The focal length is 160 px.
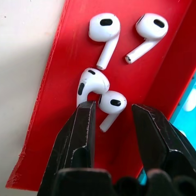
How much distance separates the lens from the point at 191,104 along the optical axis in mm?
112

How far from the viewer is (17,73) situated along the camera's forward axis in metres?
0.10

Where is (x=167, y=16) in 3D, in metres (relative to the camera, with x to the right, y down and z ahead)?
(0.043, -0.051, 0.098)

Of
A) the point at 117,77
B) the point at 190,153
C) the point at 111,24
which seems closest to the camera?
the point at 190,153

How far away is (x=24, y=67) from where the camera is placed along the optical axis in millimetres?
98

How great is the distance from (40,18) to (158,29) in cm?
6.6

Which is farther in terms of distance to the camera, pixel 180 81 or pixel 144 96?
pixel 144 96

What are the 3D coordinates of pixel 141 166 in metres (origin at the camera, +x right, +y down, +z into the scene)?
(0.024, 0.038, 0.089)

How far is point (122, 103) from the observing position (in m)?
0.10

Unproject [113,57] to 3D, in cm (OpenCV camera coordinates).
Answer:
(0.9, -2.6, 10.1)

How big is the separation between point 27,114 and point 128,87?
6.9 centimetres

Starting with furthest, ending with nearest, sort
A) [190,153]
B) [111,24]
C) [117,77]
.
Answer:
[117,77] > [111,24] > [190,153]

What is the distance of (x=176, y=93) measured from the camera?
88 mm

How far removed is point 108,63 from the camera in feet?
0.32

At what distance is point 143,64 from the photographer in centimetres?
10.5

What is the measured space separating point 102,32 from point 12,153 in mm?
101

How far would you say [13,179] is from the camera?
3.62 inches

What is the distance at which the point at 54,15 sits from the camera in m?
0.09

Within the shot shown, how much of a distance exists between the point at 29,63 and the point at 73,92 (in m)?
0.03

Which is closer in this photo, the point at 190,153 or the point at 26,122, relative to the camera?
the point at 190,153

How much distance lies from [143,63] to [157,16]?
2.9cm

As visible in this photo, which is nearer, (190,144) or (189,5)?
(190,144)
